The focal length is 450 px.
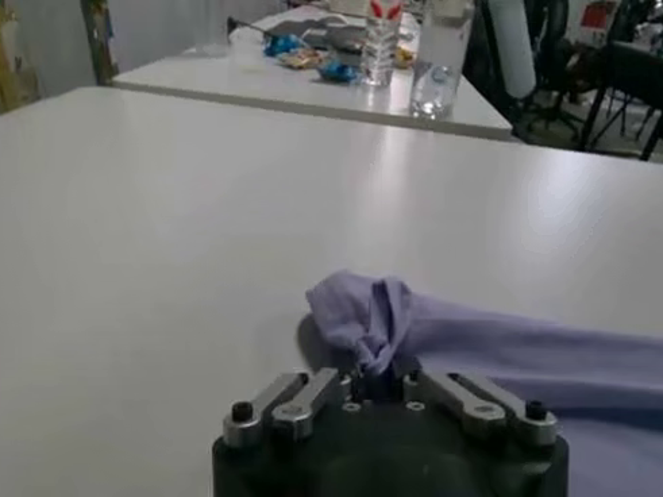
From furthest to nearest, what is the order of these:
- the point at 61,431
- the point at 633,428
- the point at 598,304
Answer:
the point at 598,304
the point at 633,428
the point at 61,431

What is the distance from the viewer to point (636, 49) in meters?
2.367

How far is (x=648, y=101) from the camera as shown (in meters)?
2.277

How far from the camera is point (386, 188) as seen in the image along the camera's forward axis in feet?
1.387

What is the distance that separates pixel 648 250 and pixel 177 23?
2580mm

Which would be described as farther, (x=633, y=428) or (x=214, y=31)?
(x=214, y=31)

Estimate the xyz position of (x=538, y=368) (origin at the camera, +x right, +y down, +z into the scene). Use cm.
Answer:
(12.3, 7.1, 25.8)

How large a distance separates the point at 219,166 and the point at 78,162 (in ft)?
0.400

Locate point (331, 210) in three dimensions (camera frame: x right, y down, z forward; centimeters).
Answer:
(0.0, -3.2, 37.5)

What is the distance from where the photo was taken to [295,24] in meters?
1.392

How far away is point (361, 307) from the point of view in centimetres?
26.9

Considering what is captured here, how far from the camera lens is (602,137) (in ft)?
11.421

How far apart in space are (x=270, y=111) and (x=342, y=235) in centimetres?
31.2

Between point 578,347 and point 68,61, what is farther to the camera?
point 68,61

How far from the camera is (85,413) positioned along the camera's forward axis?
195 mm

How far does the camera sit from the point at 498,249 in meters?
0.346

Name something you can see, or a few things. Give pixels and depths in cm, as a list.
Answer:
- shirt (563,365): 25.8 cm

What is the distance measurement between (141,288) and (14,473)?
0.115 m
